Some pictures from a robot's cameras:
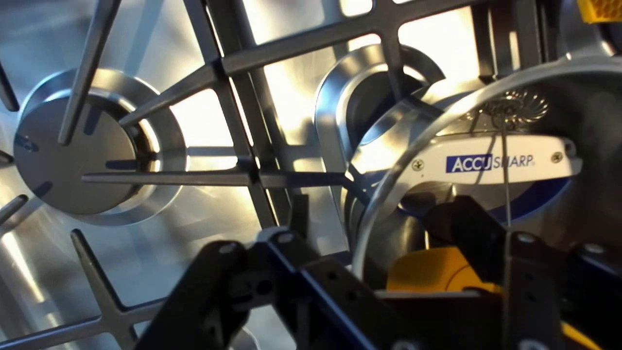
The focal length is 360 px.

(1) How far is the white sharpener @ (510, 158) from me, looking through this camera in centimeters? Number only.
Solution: 23
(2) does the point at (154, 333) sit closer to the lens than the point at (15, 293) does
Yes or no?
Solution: Yes.
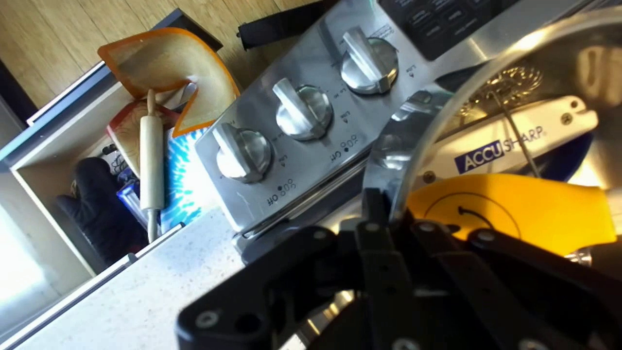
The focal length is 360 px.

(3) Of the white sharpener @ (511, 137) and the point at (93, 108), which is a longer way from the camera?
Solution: point at (93, 108)
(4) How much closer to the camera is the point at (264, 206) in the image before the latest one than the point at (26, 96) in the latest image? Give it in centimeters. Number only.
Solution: 104
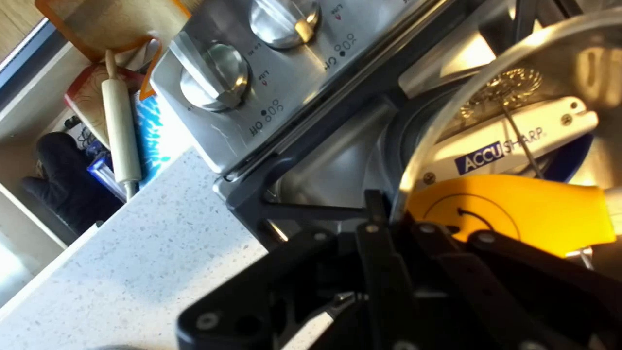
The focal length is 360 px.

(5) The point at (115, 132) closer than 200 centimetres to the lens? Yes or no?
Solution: Yes.
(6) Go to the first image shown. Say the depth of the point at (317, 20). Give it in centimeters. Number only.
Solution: 29
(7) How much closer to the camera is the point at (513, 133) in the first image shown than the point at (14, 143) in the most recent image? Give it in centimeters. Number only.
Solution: 78
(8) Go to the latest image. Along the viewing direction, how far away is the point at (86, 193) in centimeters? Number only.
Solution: 101
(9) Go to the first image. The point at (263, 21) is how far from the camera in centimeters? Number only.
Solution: 29
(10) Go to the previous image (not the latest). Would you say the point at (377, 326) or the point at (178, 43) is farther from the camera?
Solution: point at (178, 43)
